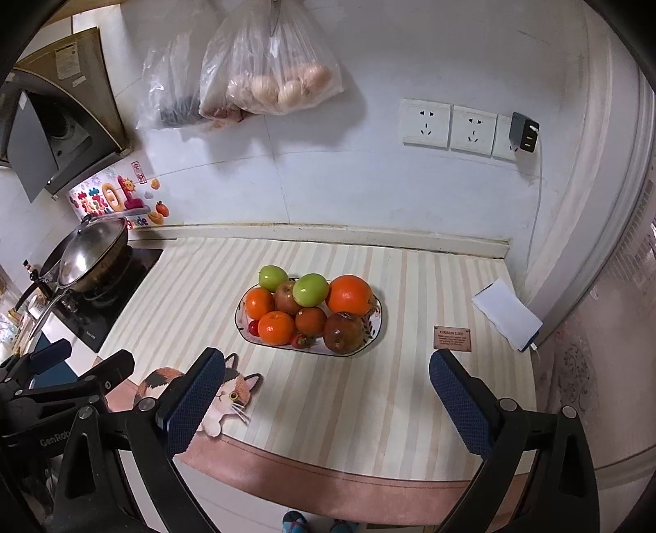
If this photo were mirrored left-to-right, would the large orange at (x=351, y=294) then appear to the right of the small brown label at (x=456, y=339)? yes
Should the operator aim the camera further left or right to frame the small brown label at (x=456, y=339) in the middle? right
